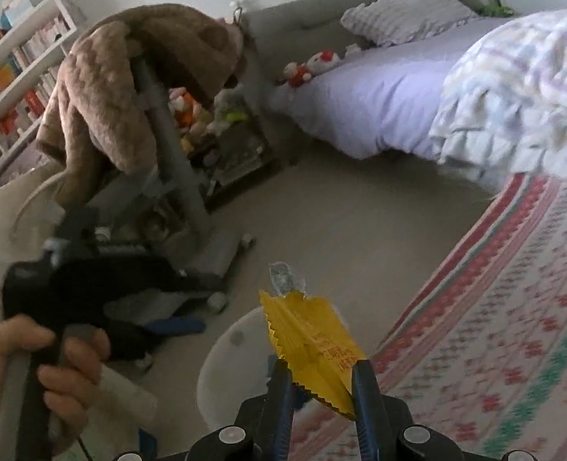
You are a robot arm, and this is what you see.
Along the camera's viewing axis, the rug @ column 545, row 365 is 17.9 cm out.
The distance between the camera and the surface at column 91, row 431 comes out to 52.3 cm.
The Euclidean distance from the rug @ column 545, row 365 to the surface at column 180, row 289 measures 27.9 cm.
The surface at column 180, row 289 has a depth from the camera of 24.6 cm.
